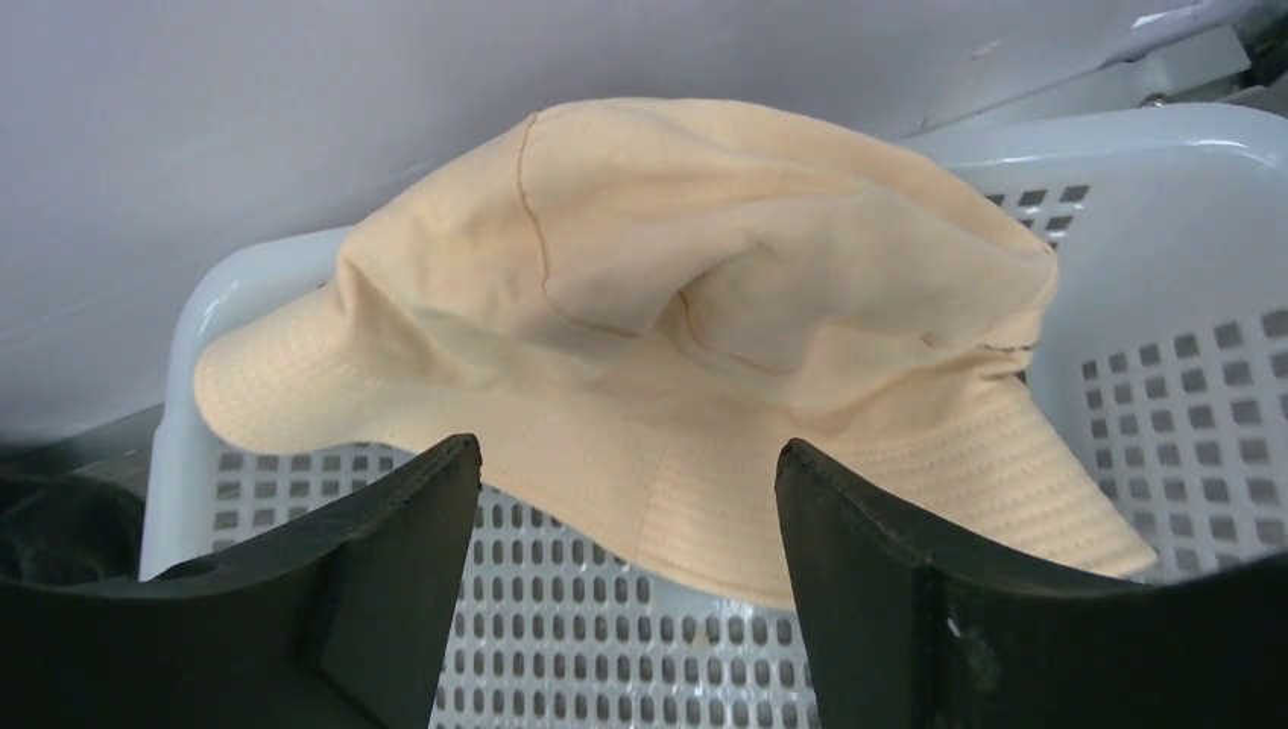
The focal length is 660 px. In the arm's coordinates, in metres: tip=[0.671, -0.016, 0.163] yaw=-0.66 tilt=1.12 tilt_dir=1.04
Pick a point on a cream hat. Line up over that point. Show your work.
Cream hat: pixel (653, 302)
Spot straight below the gripper: (701, 482)
Gap right in the image ≈ 0.006 m (measured in the arm's xy plane; from this camera angle, the point appears left of the landing spot)
Gap up in the image ≈ 0.038 m
Image right, in the arm's axes = (cos(yaw), sin(yaw)) = (cos(-0.66), sin(-0.66)) = (0.790, -0.613)
Image up, in the arm's axes = (-sin(yaw), cos(yaw)) = (0.613, 0.790)
Move = gap right × image right + gap up × image up = 0.006 × (0.790, -0.613) + 0.038 × (0.613, 0.790) = (0.028, 0.026) m
Target = tip + move = (0.671, -0.016) + (0.028, 0.026) = (0.699, 0.010) m
Length of the move = √(0.028² + 0.026²) = 0.038 m
Lined up already (within 0.02 m)? 0.038 ≥ 0.02, so no
